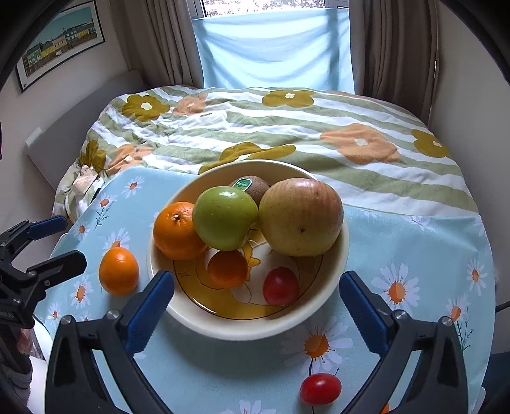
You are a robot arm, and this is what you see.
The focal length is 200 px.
Is the red tomato at x=280, y=285 too wide to fit between gripper fingers that open to 10 mm? True or false?
Answer: true
What camera-frame translation would place the cream bowl at x=346, y=252 exactly where the red tomato at x=280, y=285 is (left/right, up/down, forward/back)? In millimeters, please. A rough figure will do.
Answer: 55 left, 25 down, 2 back
